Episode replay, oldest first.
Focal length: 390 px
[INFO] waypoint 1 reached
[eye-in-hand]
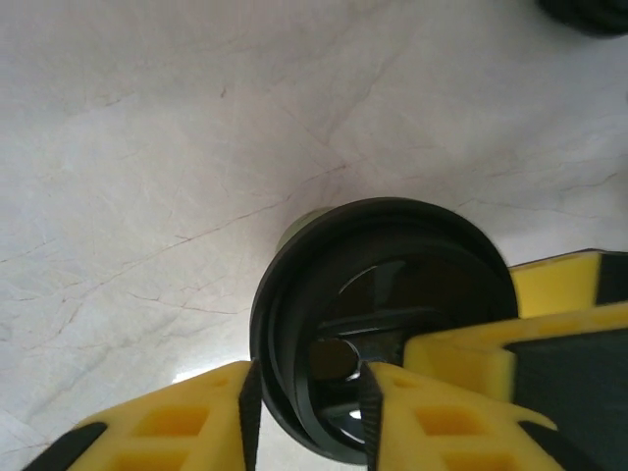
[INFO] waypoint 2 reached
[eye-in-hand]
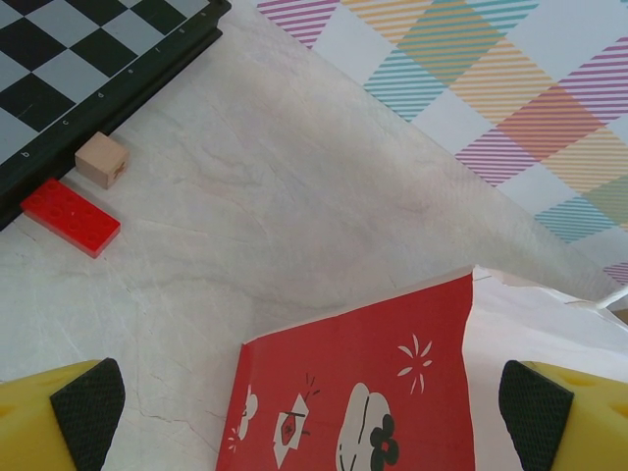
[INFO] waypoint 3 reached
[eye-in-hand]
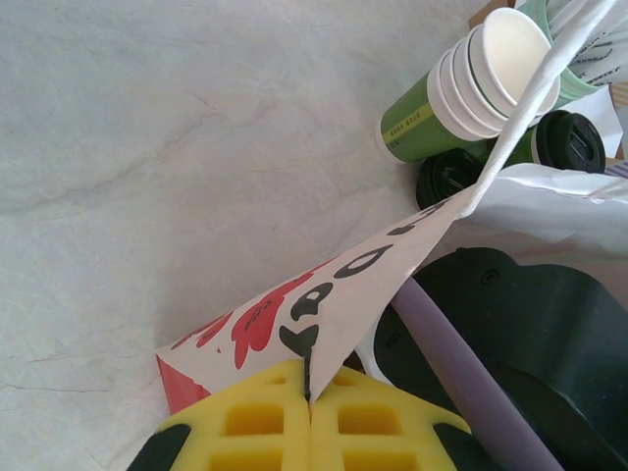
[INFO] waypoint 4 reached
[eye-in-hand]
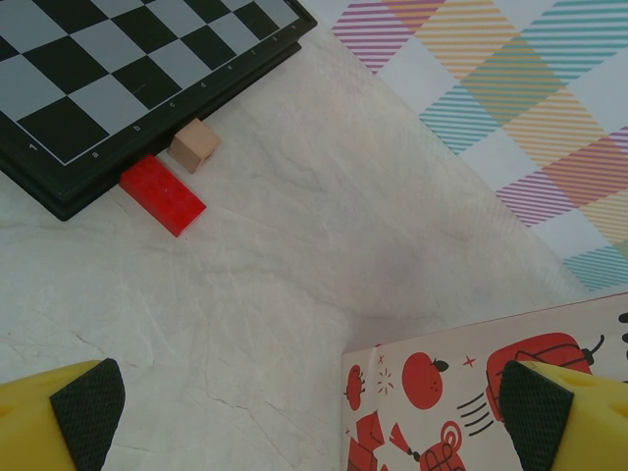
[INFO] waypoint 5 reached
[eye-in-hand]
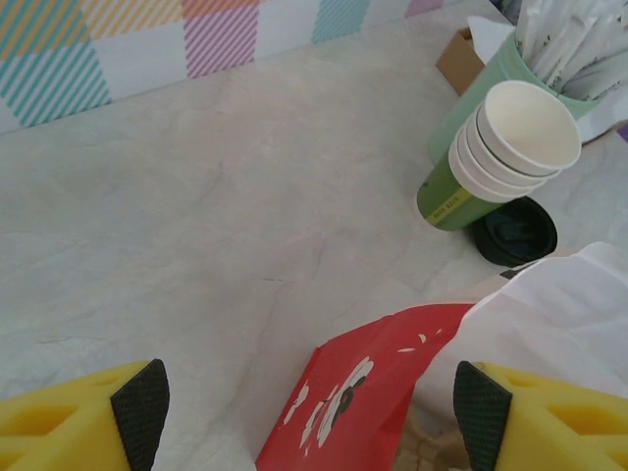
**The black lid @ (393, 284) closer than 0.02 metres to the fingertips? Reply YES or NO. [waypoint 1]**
NO.

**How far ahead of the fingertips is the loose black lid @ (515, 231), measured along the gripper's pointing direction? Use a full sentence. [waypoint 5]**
The approach depth from the fingertips to the loose black lid @ (515, 231) is about 0.326 metres.

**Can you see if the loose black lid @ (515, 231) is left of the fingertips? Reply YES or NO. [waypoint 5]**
NO.

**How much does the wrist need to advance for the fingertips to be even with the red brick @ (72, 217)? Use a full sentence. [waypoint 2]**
Depth-wise, along the approach, the red brick @ (72, 217) lies in front of the fingers by 0.209 metres.

